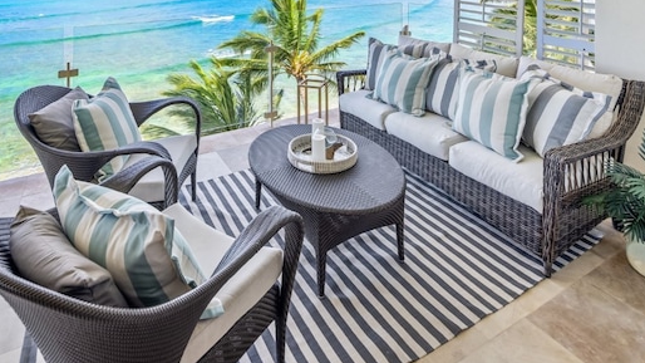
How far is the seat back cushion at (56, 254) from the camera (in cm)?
104.2
